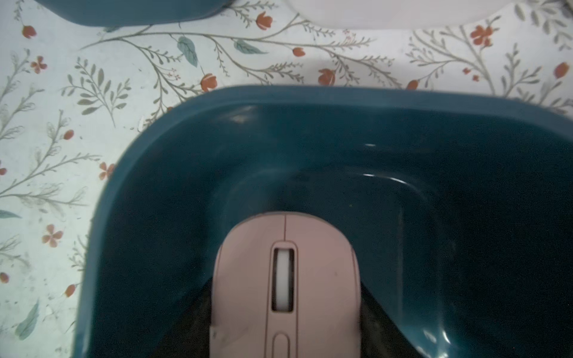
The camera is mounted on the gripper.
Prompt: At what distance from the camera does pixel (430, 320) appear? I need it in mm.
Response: 114 millimetres.

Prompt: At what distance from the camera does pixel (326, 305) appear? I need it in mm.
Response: 83 millimetres.

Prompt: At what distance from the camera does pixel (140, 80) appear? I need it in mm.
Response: 140 millimetres.

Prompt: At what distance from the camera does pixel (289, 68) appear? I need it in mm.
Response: 133 millimetres.

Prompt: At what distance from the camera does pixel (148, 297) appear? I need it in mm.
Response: 86 millimetres.

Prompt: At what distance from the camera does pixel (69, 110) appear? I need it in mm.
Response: 142 millimetres.

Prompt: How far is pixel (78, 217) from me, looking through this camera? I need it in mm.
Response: 136 millimetres.

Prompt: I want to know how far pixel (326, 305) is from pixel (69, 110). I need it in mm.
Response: 203 millimetres.

